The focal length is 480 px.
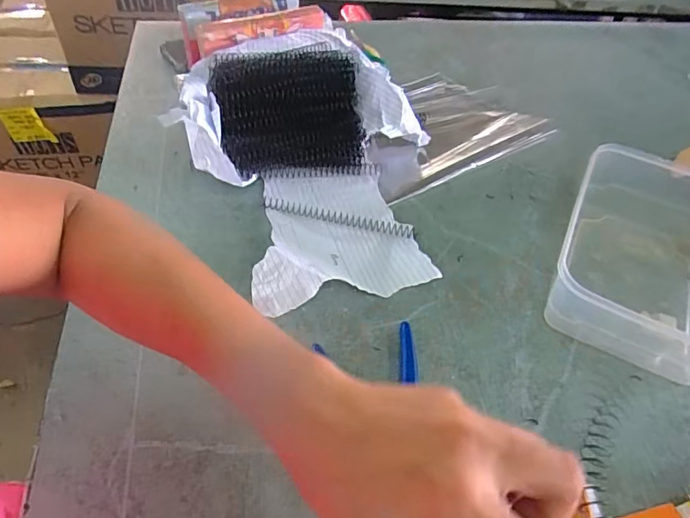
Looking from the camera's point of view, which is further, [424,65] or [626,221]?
[424,65]

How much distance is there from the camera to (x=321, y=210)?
50.8cm

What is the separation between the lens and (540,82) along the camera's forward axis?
0.77m

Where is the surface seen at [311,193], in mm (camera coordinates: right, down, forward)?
(-37, -71, 524)

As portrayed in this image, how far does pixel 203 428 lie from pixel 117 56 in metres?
1.12

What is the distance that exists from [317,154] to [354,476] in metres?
0.43

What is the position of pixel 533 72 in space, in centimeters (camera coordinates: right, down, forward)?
(30.2, -29.9, 78.4)

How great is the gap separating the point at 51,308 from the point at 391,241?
51.00 inches

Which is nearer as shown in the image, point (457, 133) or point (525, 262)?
point (525, 262)

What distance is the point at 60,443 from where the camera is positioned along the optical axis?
13.10 inches

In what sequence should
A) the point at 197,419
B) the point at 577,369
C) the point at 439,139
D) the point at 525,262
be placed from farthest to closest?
1. the point at 439,139
2. the point at 525,262
3. the point at 577,369
4. the point at 197,419

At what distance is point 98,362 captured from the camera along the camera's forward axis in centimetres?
38.0

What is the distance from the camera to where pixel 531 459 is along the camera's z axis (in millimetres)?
185

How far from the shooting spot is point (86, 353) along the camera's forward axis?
384mm

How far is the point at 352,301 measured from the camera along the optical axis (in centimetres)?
43.6

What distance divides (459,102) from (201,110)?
38.7 cm

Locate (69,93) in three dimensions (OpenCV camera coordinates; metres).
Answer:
(-0.735, -0.443, 1.253)

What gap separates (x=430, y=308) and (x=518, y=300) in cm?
8.7

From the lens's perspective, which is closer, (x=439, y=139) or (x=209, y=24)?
(x=209, y=24)

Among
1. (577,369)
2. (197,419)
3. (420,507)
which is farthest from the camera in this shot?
(577,369)

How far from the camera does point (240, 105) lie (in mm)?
540

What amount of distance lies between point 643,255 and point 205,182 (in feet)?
1.57

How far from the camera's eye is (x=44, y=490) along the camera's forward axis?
313mm
